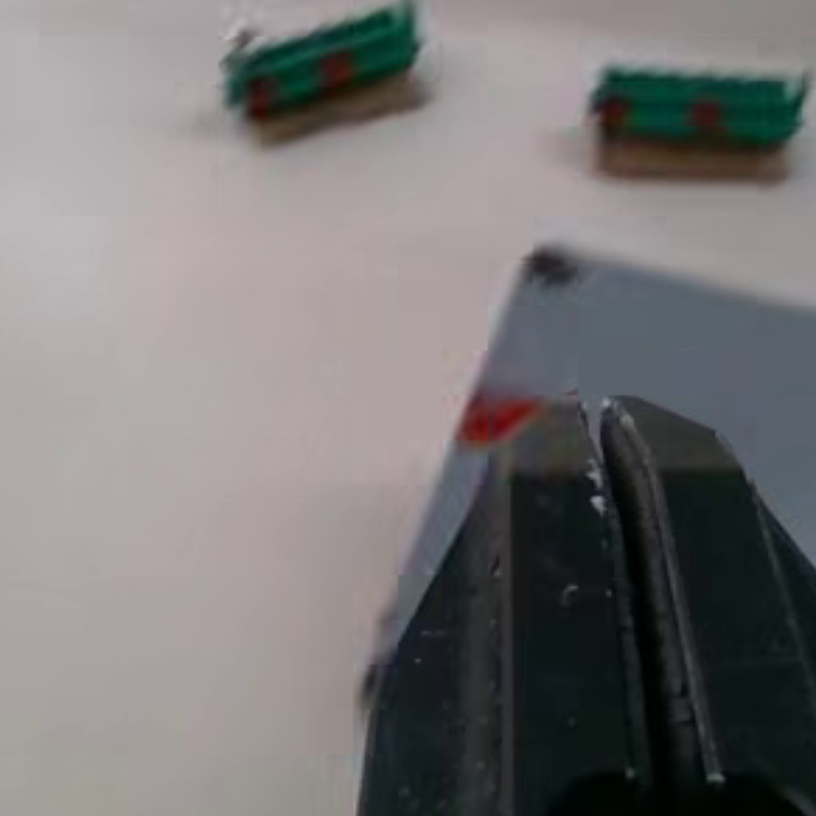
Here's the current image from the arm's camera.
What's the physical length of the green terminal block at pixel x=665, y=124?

1.7 inches.

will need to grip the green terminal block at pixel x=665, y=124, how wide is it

My estimate is 0.8 inches.

